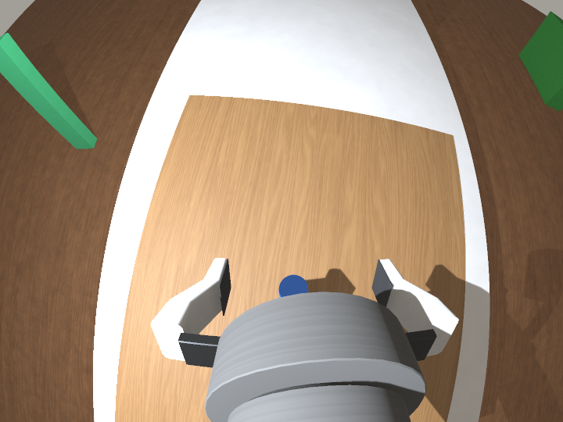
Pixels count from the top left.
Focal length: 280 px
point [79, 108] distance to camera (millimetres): 1357
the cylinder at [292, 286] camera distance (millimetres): 238
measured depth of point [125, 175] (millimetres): 368
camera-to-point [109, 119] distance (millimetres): 1315
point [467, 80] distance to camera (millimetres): 1465
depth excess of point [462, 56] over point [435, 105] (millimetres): 1140
